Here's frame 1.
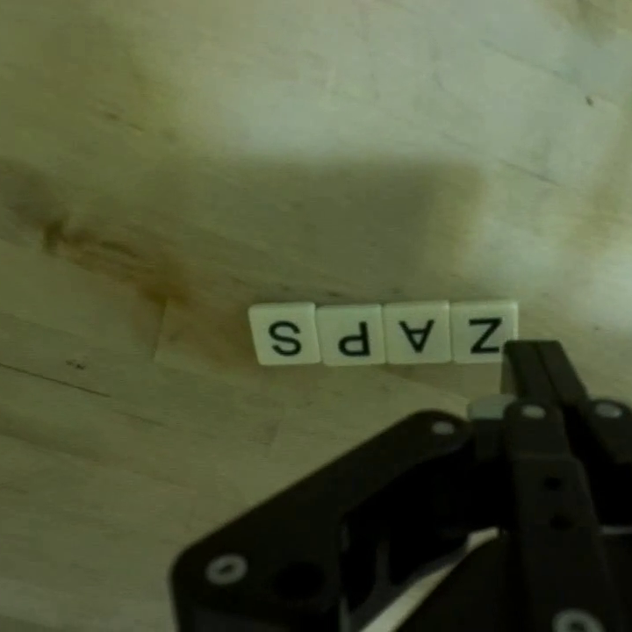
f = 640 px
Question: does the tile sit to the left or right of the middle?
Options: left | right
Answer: right

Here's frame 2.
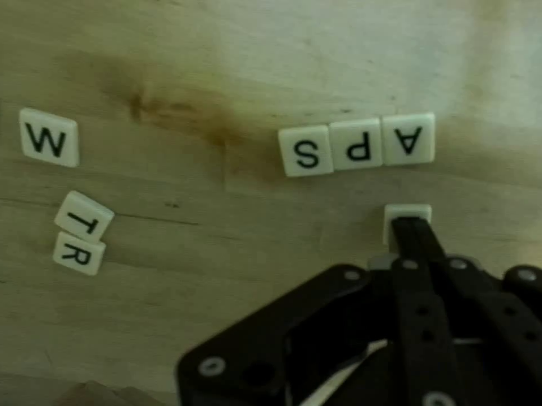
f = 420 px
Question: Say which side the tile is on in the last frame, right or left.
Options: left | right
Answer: right

